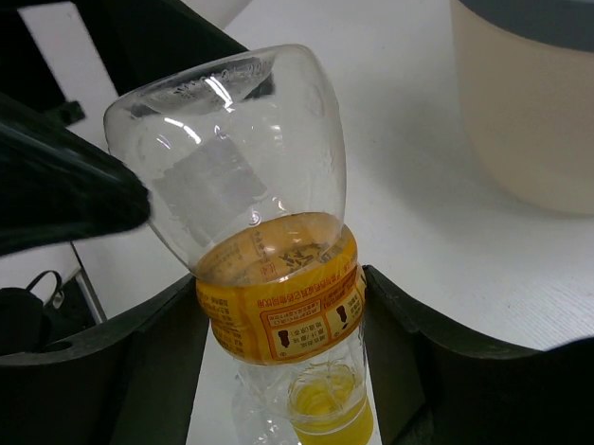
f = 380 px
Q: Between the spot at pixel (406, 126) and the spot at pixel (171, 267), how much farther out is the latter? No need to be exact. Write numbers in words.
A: sixty-seven millimetres
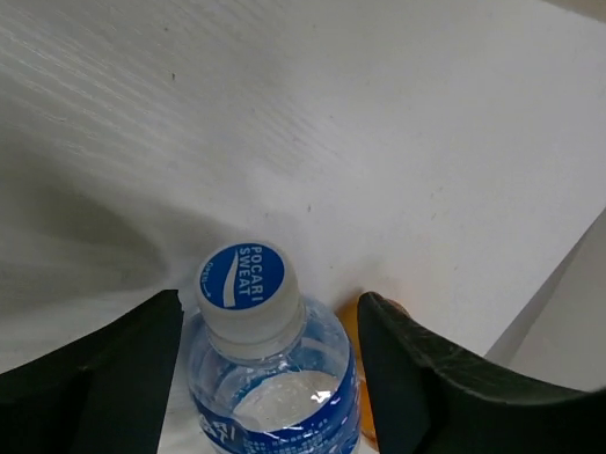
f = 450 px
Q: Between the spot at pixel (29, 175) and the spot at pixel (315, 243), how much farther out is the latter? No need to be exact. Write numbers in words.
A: eighty-nine millimetres
